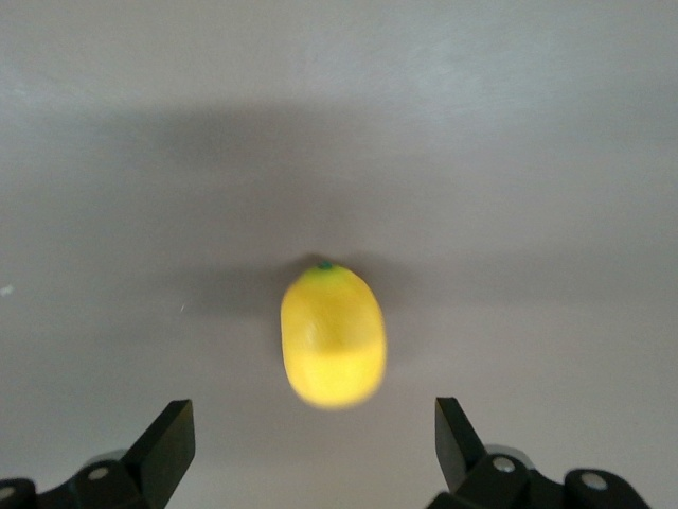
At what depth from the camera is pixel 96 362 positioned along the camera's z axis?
29.1 cm

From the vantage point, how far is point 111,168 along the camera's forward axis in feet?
0.797

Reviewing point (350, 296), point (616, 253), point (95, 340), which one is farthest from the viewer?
point (95, 340)

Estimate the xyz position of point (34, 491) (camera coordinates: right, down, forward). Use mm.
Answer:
(-76, 58, 101)

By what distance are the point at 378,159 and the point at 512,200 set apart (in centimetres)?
8.5

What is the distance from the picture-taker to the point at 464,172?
0.793ft

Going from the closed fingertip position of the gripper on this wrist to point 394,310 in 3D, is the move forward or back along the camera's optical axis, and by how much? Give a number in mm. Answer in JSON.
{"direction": "forward", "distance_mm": 110}

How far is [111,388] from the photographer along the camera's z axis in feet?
0.979

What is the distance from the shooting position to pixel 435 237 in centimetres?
25.6

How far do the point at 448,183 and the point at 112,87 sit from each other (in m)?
0.199

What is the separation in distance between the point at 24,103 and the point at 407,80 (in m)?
0.216

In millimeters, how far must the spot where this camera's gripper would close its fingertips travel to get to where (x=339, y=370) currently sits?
62

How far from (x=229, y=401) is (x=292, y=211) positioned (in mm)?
153

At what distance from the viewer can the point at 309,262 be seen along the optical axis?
26.3cm

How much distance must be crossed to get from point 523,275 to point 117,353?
0.930ft

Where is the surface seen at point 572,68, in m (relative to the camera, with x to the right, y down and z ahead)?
(0.126, -0.102, 0.222)

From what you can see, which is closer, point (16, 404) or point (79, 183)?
point (79, 183)

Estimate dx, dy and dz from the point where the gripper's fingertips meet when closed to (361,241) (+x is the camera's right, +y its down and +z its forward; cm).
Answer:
(2.3, -6.9, 9.4)

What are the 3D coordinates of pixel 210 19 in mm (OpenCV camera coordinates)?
(-70, -125, 216)

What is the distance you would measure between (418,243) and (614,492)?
0.583 ft

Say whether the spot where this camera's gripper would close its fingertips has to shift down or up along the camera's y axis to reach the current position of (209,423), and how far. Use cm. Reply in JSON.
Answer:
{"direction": "down", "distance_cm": 6.7}

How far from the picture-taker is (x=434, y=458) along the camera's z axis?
12.53 inches

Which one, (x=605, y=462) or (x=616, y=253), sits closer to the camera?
(x=616, y=253)

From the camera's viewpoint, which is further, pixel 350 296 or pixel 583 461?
pixel 583 461

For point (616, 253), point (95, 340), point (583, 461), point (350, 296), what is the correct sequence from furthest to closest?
1. point (583, 461)
2. point (95, 340)
3. point (616, 253)
4. point (350, 296)

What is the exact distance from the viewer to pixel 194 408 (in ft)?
0.995

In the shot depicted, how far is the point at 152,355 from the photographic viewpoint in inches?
11.36
